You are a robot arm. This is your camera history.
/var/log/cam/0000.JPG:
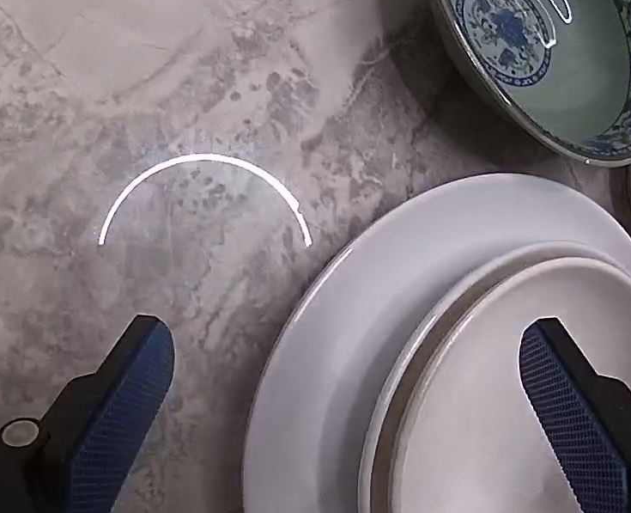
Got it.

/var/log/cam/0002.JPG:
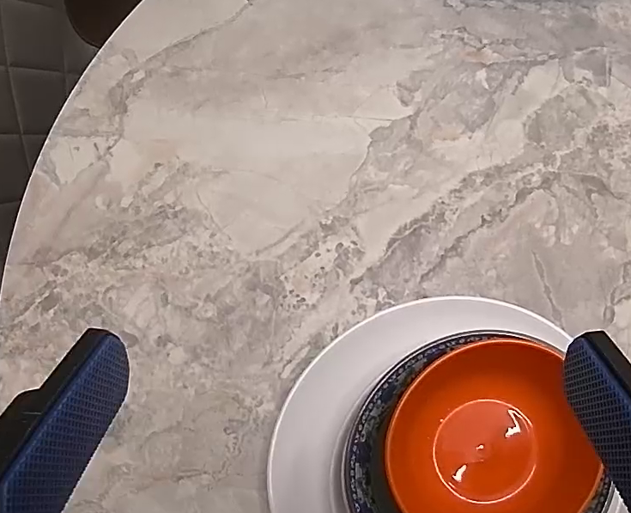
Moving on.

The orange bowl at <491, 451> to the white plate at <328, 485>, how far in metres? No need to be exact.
approx. 0.10 m

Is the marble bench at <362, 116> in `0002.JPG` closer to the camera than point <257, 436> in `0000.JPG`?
nope

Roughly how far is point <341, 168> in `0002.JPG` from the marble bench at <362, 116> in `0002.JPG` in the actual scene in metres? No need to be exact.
approx. 0.05 m

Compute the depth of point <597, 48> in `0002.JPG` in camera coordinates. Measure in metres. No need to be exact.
approx. 0.43 m

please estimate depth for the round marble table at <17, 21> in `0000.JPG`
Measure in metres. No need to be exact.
approx. 0.16 m

